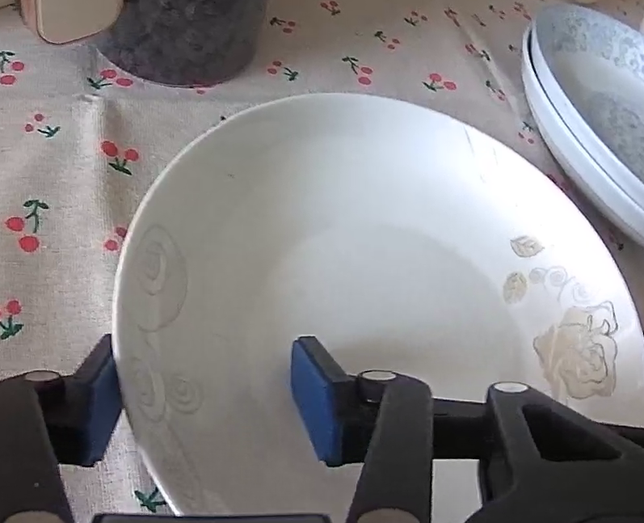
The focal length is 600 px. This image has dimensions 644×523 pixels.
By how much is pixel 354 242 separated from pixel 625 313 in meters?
0.102

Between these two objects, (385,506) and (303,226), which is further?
(303,226)

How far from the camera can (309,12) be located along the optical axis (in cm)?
27.6

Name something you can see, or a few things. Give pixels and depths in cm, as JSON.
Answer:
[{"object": "round white floral-embossed plate", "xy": [376, 276], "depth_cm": 19.9}]

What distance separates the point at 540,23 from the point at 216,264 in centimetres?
22.3

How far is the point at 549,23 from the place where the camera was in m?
0.296

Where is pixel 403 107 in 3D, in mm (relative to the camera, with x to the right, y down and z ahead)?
(30, -55, 211)

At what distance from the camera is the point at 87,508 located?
135 mm

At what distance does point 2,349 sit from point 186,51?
0.419 ft

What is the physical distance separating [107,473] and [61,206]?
0.085 m

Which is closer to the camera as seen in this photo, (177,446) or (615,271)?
(177,446)

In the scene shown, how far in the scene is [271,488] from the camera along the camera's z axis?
14.8 cm

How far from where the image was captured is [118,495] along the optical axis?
0.139 meters

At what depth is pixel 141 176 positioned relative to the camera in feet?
0.636

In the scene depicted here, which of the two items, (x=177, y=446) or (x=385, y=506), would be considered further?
(x=177, y=446)

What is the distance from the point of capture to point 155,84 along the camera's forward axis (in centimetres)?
22.1

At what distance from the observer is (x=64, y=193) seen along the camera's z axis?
179mm

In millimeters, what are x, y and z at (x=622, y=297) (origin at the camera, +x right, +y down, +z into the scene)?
(109, 14, 197)
